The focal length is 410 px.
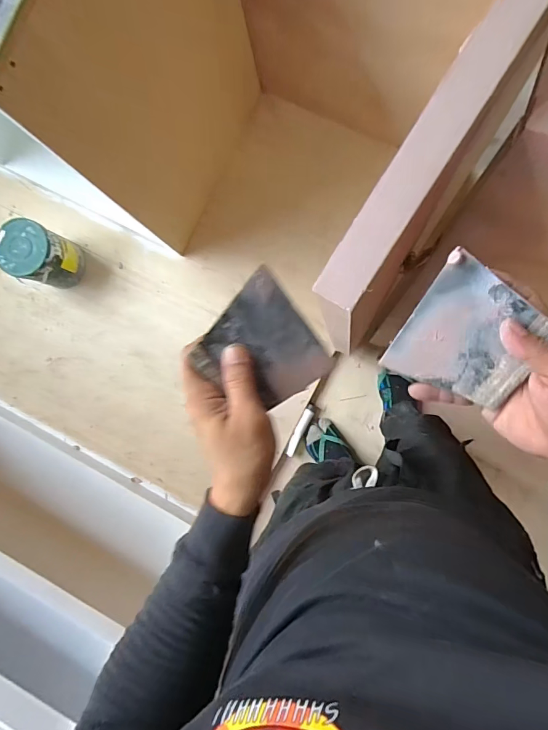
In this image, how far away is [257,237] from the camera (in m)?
1.176

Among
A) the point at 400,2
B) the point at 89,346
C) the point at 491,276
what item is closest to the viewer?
the point at 491,276

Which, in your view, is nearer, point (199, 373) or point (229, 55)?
point (199, 373)

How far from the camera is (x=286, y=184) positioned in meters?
1.164

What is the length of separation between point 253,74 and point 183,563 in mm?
1199

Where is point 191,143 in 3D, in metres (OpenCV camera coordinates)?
(-0.205, -0.548, 1.005)

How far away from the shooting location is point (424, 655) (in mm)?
228

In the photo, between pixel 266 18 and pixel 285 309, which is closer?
pixel 285 309

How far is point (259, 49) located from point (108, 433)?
56.84 inches

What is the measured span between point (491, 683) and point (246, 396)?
22.1cm

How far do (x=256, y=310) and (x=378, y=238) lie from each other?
181 millimetres

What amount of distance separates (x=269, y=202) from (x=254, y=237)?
0.107 meters

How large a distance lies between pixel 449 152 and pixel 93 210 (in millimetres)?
1161

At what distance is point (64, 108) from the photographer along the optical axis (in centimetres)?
69.7

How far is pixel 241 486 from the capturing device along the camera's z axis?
326 mm

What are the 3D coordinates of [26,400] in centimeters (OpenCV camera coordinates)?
(-92.1, 13.2, 151.2)

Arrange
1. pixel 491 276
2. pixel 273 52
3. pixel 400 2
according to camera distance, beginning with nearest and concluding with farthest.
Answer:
pixel 491 276 → pixel 400 2 → pixel 273 52

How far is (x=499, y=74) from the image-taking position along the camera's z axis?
0.413 meters

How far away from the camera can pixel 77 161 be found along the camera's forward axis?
76.2cm

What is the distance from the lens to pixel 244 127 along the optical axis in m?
1.114

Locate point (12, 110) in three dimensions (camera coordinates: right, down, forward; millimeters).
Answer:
(-385, -375, 597)

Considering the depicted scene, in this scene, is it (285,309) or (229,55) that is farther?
(229,55)

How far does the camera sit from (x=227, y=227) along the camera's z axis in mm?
1143
